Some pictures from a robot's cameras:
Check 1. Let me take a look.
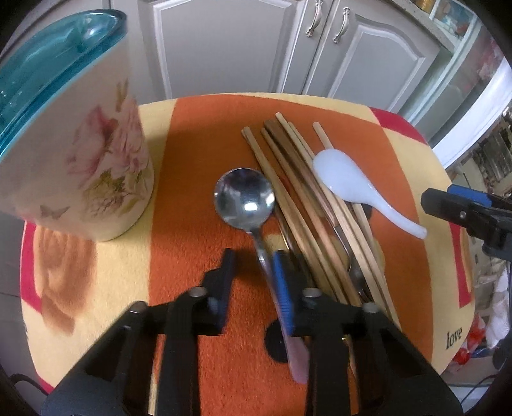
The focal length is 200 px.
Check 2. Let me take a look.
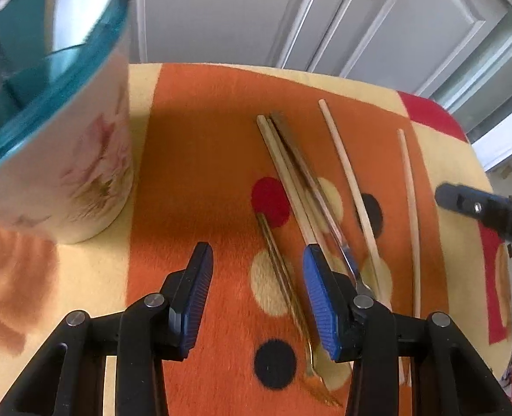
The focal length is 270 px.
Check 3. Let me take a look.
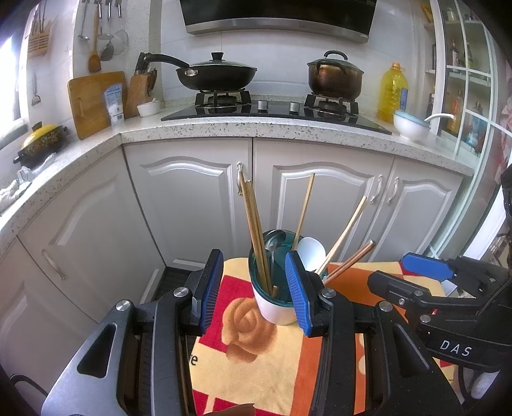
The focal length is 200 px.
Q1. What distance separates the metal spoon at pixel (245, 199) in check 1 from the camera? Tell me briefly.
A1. Approximately 0.126 meters.

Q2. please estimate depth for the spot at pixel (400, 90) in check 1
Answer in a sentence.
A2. I'd say 0.439 meters.

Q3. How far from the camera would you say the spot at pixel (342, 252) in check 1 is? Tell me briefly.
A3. Looks like 0.133 meters.

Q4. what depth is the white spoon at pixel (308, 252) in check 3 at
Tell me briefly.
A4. About 0.303 meters from the camera.

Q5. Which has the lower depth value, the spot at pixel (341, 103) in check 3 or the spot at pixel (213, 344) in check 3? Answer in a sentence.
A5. The spot at pixel (213, 344) in check 3 is closest.

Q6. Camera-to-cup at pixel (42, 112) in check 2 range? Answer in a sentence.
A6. The cup at pixel (42, 112) in check 2 sits about 0.048 meters away.

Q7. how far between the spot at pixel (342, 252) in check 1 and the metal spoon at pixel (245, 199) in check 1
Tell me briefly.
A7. Looks like 0.081 meters.

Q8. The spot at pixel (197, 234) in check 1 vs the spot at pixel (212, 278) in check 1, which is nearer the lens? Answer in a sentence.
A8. I'd say the spot at pixel (212, 278) in check 1.

